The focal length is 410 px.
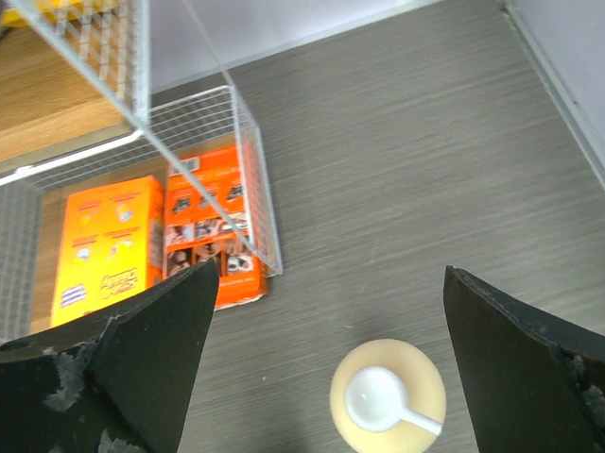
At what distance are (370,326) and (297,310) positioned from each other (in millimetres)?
76

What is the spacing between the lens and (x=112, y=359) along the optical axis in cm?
8.5

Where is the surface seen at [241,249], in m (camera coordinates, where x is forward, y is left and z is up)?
(0.418, 0.060, -0.023)

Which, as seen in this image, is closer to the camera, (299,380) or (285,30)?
(299,380)

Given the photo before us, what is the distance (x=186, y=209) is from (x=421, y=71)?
323 millimetres

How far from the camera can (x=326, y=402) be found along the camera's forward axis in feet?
1.233

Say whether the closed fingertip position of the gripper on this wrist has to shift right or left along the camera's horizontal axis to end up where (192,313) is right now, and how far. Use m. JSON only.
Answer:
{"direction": "left", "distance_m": 0.043}

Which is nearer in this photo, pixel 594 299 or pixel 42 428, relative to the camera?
pixel 42 428

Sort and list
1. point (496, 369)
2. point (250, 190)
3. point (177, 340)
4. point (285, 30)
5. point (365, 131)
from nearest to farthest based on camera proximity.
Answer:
point (496, 369)
point (177, 340)
point (250, 190)
point (365, 131)
point (285, 30)

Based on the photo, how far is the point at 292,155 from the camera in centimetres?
49.1

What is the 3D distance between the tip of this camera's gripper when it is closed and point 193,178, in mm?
145

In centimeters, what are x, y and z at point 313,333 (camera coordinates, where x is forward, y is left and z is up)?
(40.4, -1.1, -10.6)

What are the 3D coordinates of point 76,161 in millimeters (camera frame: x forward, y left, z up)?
(553, 293, 84)

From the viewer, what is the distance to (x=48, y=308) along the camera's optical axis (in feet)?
1.581

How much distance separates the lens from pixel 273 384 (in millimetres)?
395

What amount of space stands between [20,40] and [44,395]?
0.284 meters

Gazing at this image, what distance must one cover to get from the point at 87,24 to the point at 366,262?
29.9 centimetres

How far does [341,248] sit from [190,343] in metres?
0.311

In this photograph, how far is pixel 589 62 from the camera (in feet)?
1.331

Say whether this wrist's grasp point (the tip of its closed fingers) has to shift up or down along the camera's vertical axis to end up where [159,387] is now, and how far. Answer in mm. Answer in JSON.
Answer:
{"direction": "down", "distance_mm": 24}

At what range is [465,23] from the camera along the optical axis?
50.3cm

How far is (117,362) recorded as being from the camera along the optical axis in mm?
87

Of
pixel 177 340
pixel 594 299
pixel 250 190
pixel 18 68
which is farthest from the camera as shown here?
pixel 250 190

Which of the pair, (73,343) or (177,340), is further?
(177,340)

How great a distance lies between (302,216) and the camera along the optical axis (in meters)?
0.456

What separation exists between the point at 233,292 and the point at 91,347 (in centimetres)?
32.9

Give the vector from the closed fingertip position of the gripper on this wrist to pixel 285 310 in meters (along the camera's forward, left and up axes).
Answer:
(0.271, 0.025, -0.068)
